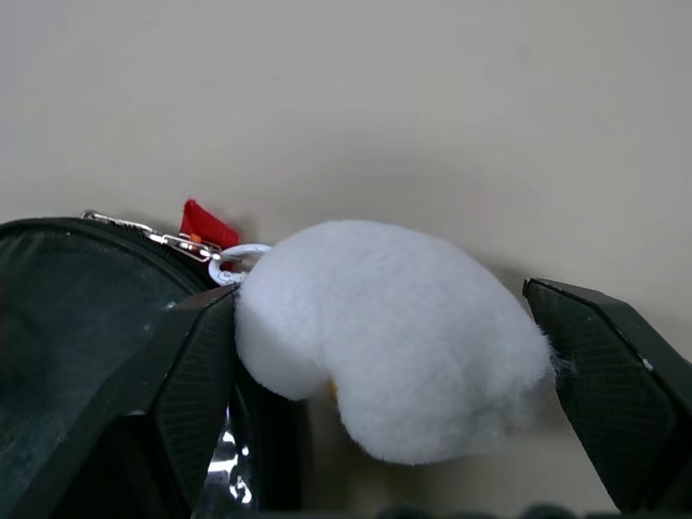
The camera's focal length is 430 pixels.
does pixel x=240, y=433 sit closer to the lens than the white pompom located at x=395, y=336 does
A. No
B. Yes
Answer:
A.
If you measured straight from pixel x=94, y=289 to the white pompom located at x=395, y=336 with a ruler, what would you get?
A. 9 centimeters
B. 5 centimeters
Answer:
A.
Could you work out the distance between pixel x=240, y=433 and pixel x=70, y=342?
A. 3 centimeters
B. 6 centimeters
Answer:
B.
is the camera less than 20 centimeters away from pixel x=94, y=289
A. No
B. Yes
Answer:
B.
How far is pixel x=462, y=381 from where the picture was taken?
A. 16 centimeters
B. 7 centimeters
Answer:
B.
Are the camera and pixel x=613, y=370 separated by more than 3.9 centimeters?
A. No
B. Yes
Answer:
B.
I'm wondering how far pixel x=613, y=370 is from pixel x=162, y=331.
A. 8 centimeters
B. 4 centimeters
C. 2 centimeters
D. 1 centimeter
Answer:
A.
I want to know how far pixel x=70, y=342 is from the camera.
A. 21 centimeters
B. 11 centimeters
Answer:
B.
